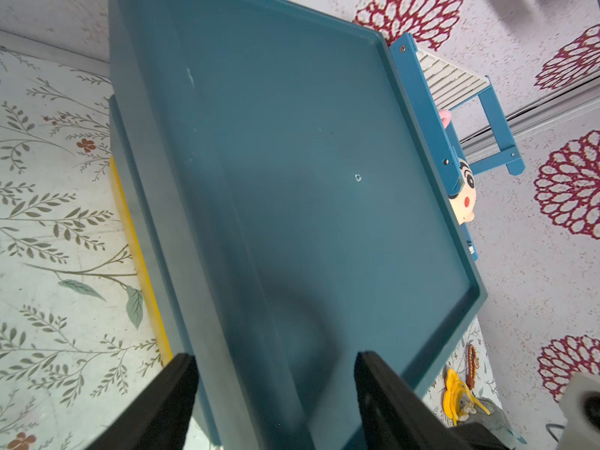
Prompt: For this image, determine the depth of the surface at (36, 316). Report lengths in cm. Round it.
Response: 20 cm

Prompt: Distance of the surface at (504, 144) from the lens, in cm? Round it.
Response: 47 cm

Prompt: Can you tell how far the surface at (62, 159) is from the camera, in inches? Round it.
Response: 9 in

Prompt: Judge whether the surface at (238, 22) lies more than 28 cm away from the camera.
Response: no

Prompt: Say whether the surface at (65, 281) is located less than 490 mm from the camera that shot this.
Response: yes

